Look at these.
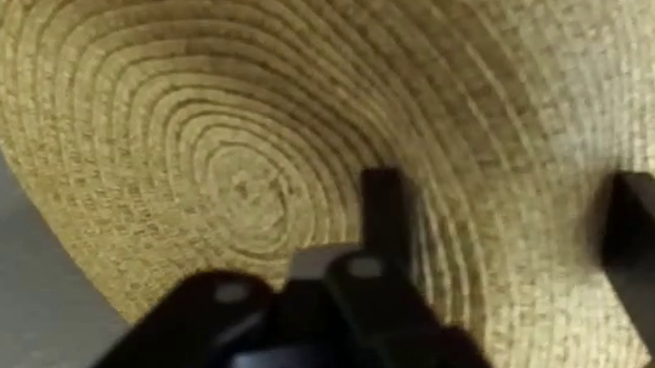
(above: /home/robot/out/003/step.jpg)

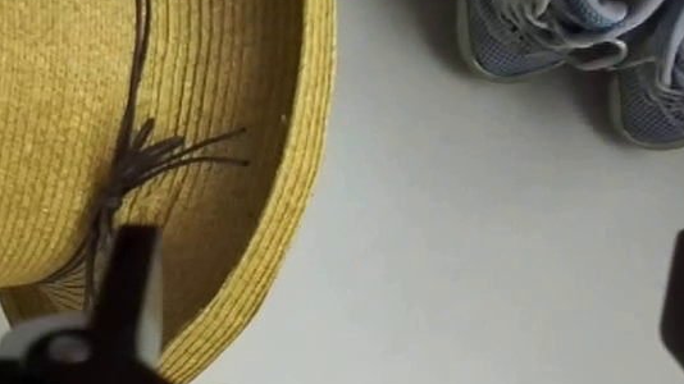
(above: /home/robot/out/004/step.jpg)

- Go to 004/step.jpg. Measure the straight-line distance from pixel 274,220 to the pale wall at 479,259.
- It comes to 14.8 in.
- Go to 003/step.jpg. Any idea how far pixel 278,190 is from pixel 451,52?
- Roughly 1.9 in in a straight line.
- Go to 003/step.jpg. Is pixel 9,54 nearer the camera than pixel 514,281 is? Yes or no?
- no
